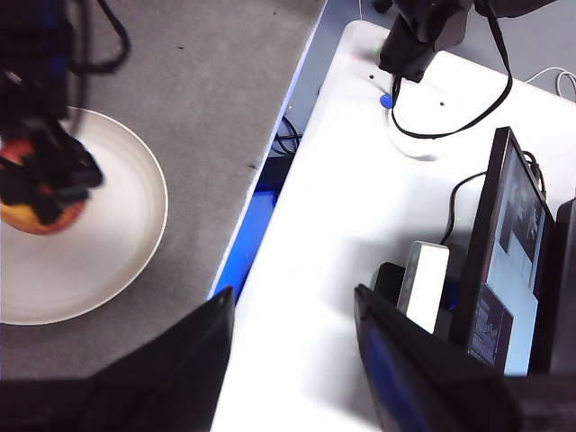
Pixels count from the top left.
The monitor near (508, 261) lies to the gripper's right.
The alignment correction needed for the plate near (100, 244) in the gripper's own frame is 17.5 centimeters left and 8.2 centimeters down.
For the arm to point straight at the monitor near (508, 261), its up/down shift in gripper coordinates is 8.0 centimeters down.
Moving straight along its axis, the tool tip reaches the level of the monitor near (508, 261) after 18.7 centimeters.
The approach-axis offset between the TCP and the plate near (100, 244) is 22.4 centimeters.
